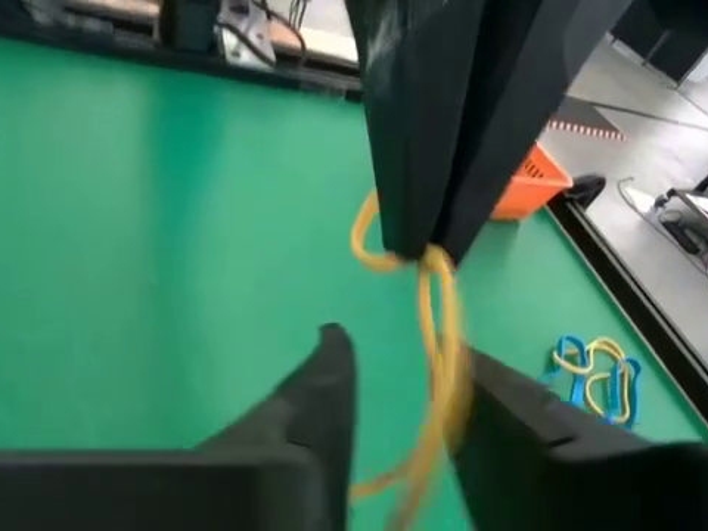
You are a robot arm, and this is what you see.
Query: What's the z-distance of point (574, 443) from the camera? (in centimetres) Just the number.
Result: 6.9
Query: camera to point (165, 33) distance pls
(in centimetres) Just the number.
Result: 44.1
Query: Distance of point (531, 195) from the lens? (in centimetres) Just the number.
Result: 42.8
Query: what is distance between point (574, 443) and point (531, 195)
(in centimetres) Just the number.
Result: 39.1
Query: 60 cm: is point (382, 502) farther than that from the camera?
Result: no
